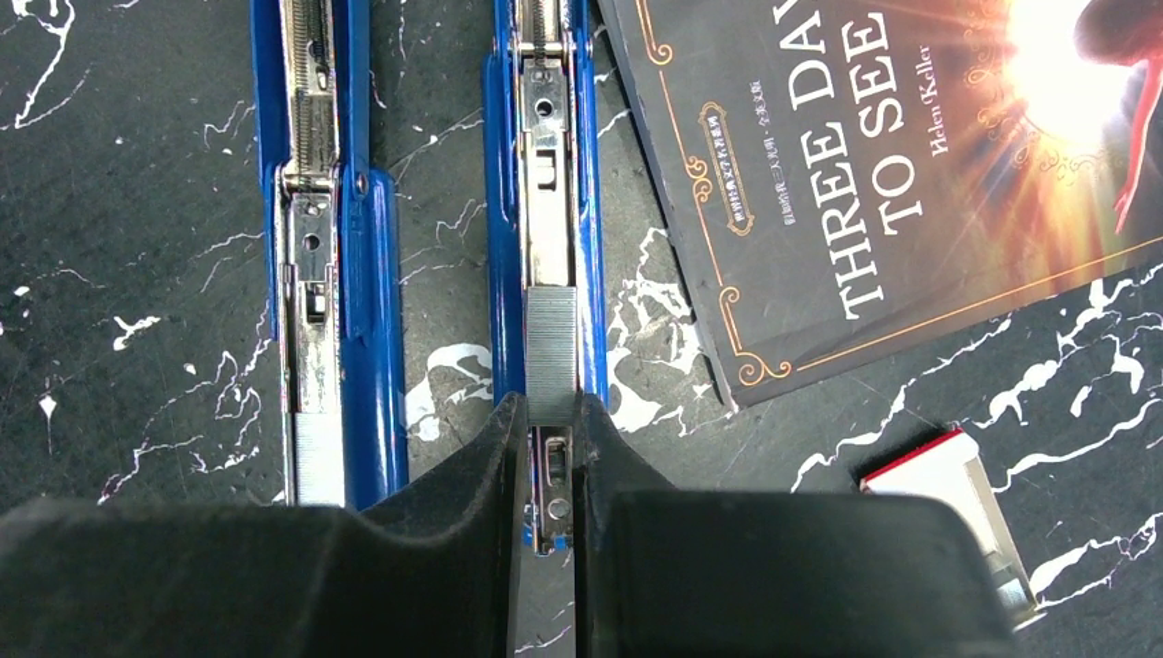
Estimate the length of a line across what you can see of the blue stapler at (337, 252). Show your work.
Real size ≈ 3.5 cm
Edge pixels: (267, 257), (396, 249)
Size in pixels = √((396 − 267)² + (257 − 249)²) = 129 px
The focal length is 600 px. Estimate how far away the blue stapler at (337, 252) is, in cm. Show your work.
Depth = focal length × real size ÷ size in pixels = 600 × 3.5 ÷ 129 = 16.3 cm
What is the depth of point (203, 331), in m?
0.178
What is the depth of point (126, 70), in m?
0.166
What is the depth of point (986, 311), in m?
0.190
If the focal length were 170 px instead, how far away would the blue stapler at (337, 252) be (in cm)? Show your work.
Depth = focal length × real size ÷ size in pixels = 170 × 3.5 ÷ 129 = 4.6 cm
